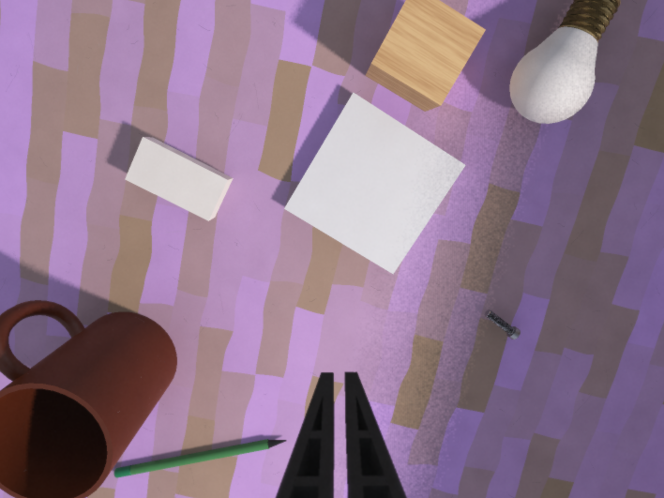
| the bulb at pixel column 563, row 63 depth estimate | 26.6 cm |
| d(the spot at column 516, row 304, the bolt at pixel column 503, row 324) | 1.9 cm |
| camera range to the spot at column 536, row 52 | 27.7 cm |
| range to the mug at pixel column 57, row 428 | 30.7 cm |
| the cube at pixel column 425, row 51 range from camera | 26.4 cm |
